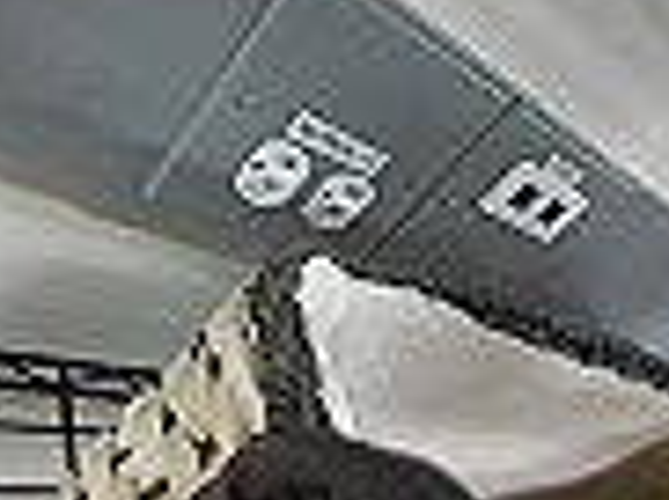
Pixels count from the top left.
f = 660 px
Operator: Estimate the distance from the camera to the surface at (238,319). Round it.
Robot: 0.17 meters
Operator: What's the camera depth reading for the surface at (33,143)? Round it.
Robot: 0.26 meters
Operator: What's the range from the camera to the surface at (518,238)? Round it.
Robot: 0.39 meters
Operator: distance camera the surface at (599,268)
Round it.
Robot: 0.44 meters
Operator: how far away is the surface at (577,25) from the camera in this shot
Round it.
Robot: 0.36 meters
